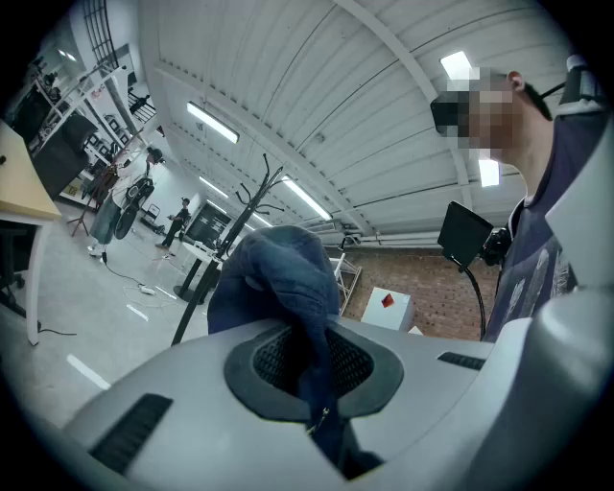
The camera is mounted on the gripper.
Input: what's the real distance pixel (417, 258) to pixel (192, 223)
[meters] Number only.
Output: 6.84
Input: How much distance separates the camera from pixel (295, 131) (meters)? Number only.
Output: 1.72
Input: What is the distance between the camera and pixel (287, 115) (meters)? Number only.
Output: 1.53
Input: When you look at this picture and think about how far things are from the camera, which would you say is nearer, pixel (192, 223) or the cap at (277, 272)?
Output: cap at (277, 272)
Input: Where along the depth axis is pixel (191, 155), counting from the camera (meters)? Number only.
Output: 3.40
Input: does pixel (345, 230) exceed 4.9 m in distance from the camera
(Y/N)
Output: N.
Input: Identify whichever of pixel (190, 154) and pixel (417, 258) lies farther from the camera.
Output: pixel (190, 154)
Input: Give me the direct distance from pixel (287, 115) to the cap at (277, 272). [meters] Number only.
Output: 2.24
